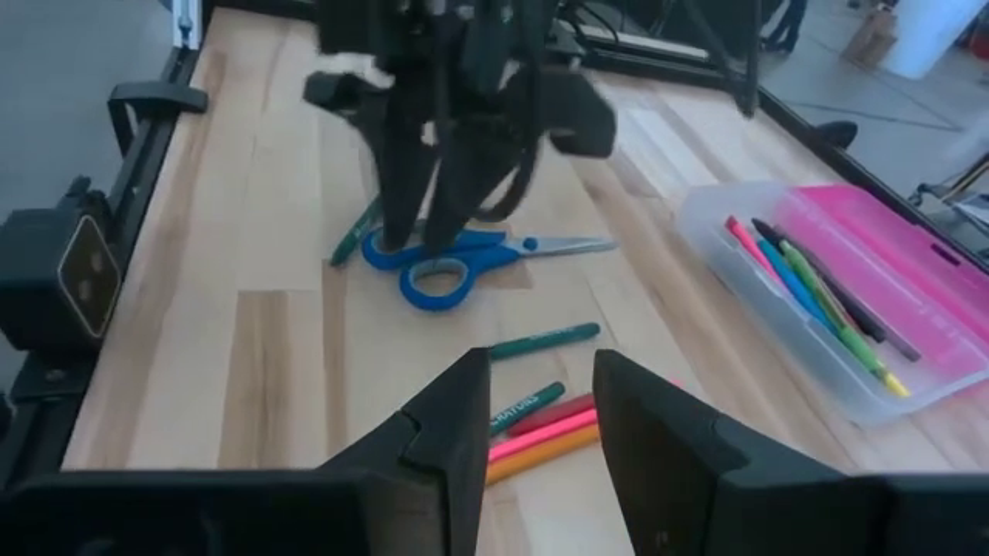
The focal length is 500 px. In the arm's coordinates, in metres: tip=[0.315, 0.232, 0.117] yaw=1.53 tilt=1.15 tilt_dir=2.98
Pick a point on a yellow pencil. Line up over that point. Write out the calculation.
Yellow pencil: at (510, 465)
Going straight down, the gripper lands at: (433, 555)
Gap right in the picture ~ 0.032 m
Gap up in the picture ~ 0.040 m
Picture right, in the arm's axes = (cos(yaw), sin(yaw)) = (cos(1.53), sin(1.53)) = (0.041, 0.999)
Picture up, in the arm's axes = (-sin(yaw), cos(yaw)) = (-0.999, 0.041)
Move = gap right * picture right + gap up * picture up = 0.032 * (0.041, 0.999) + 0.040 * (-0.999, 0.041) = (-0.039, 0.034) m
Target = tip + move = (0.315, 0.232) + (-0.039, 0.034) = (0.276, 0.266) m
Distance to move = sqrt((-0.039)**2 + 0.034**2) = 0.052 m
Lined up already (within 0.02 m)? 0.052 >= 0.02, so no
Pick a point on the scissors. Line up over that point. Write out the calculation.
Scissors: at (482, 252)
Going straight down, the gripper lands at: (433, 555)
Gap right in the picture ~ 0.015 m
Gap up in the picture ~ 0.185 m
Picture right, in the arm's axes = (cos(yaw), sin(yaw)) = (cos(1.53), sin(1.53)) = (0.041, 0.999)
Picture up, in the arm's axes = (-sin(yaw), cos(yaw)) = (-0.999, 0.041)
Move = gap right * picture right + gap up * picture up = 0.015 * (0.041, 0.999) + 0.185 * (-0.999, 0.041) = (-0.184, 0.023) m
Target = tip + move = (0.315, 0.232) + (-0.184, 0.023) = (0.131, 0.255) m
Distance to move = sqrt((-0.184)**2 + 0.023**2) = 0.185 m
Lined up already (within 0.02 m)? 0.185 >= 0.02, so no
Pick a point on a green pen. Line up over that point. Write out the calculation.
Green pen: at (513, 348)
Going straight down, the gripper lands at: (433, 555)
Gap right in the picture ~ 0.037 m
Gap up in the picture ~ 0.111 m
Picture right, in the arm's axes = (cos(yaw), sin(yaw)) = (cos(1.53), sin(1.53)) = (0.041, 0.999)
Picture up, in the arm's axes = (-sin(yaw), cos(yaw)) = (-0.999, 0.041)
Move = gap right * picture right + gap up * picture up = 0.037 * (0.041, 0.999) + 0.111 * (-0.999, 0.041) = (-0.109, 0.042) m
Target = tip + move = (0.315, 0.232) + (-0.109, 0.042) = (0.206, 0.274) m
Distance to move = sqrt((-0.109)**2 + 0.042**2) = 0.117 m
Lined up already (within 0.02 m)? 0.117 >= 0.02, so no
